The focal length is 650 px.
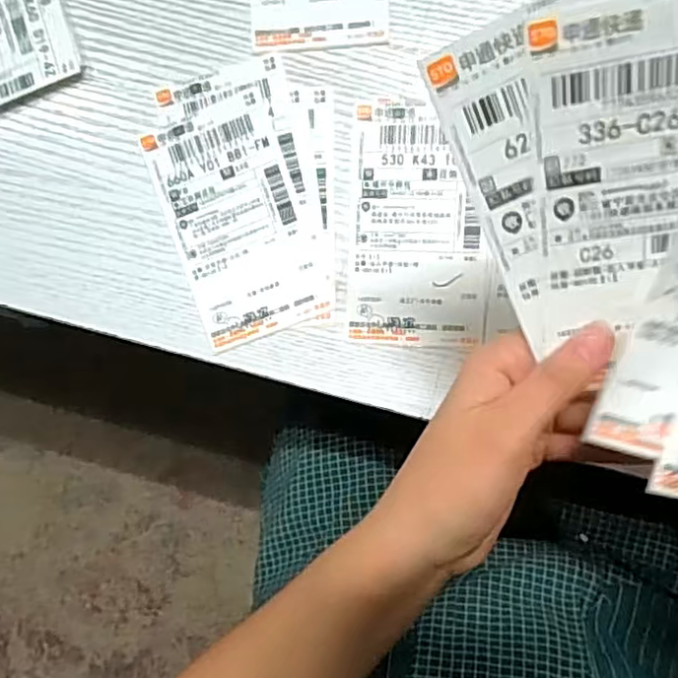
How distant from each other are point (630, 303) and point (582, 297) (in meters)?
0.017

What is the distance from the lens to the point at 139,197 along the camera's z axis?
0.390 m

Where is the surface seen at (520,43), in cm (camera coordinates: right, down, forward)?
(5.5, -8.8, 20.1)

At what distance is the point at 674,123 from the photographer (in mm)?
201

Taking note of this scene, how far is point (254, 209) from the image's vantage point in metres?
0.376

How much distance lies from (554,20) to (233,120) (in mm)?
220

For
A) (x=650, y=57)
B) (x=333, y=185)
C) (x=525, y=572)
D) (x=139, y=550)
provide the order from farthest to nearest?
(x=139, y=550) → (x=525, y=572) → (x=333, y=185) → (x=650, y=57)

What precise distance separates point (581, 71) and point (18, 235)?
33.4 cm

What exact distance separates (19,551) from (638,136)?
1201 mm

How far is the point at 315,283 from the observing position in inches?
14.45

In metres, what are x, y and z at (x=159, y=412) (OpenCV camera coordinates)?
(-0.293, 0.125, 1.079)

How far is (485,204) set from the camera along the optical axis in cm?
22.3

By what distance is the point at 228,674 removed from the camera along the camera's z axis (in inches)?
11.37

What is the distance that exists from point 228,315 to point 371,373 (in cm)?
8.9

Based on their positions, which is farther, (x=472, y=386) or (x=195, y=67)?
(x=195, y=67)

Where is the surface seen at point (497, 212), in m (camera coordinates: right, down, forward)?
(0.055, -0.043, 0.224)

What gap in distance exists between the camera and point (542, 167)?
0.215m

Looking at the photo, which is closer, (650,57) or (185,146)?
(650,57)

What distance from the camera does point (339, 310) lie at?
0.365 m

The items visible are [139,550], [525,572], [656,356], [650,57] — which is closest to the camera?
[650,57]

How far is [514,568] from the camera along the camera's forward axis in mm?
414

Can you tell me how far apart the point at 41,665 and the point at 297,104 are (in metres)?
1.142

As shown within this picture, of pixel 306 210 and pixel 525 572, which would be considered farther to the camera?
pixel 525 572
